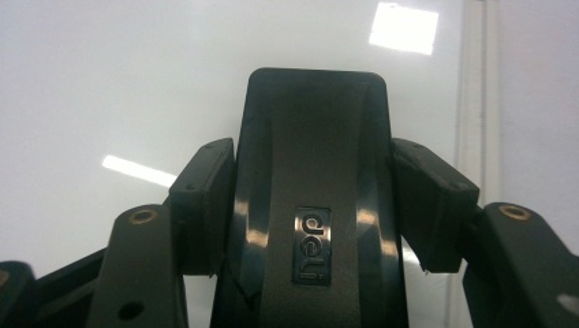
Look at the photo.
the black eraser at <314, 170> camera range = 8.8 cm.
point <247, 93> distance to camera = 10.3 cm.
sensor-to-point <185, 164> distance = 13.0 cm.
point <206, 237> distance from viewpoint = 7.2 cm.
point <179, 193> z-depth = 6.9 cm.
